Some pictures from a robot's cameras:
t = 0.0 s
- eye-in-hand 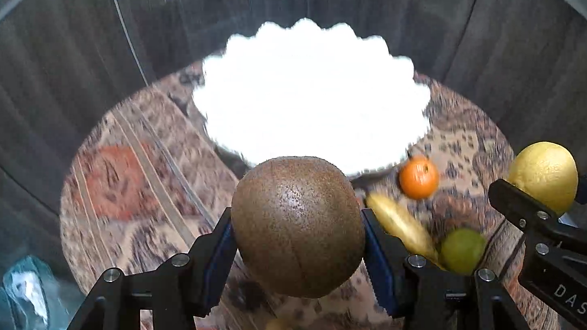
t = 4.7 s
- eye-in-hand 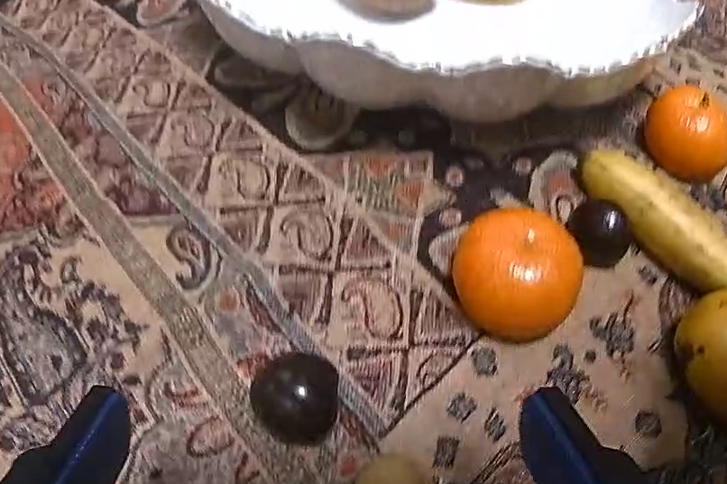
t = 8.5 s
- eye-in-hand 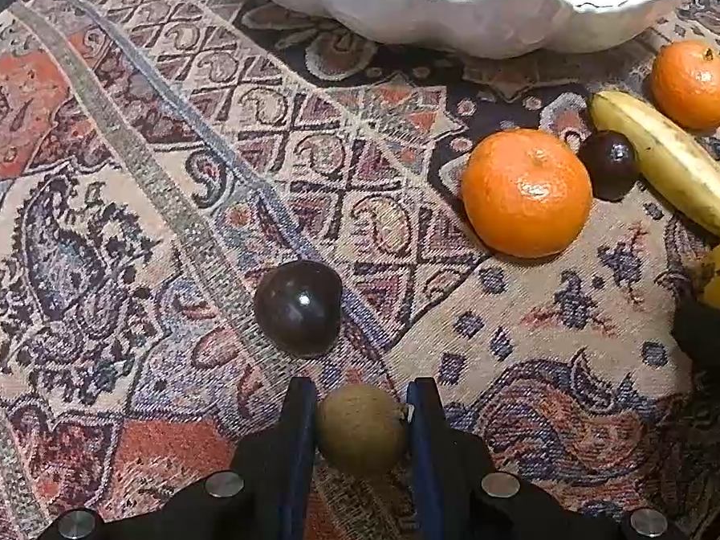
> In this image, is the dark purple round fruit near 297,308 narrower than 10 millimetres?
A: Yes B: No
B
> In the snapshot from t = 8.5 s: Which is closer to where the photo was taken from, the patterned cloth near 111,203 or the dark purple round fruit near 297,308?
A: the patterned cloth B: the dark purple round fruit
B
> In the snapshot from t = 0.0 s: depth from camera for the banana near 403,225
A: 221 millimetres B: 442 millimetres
A
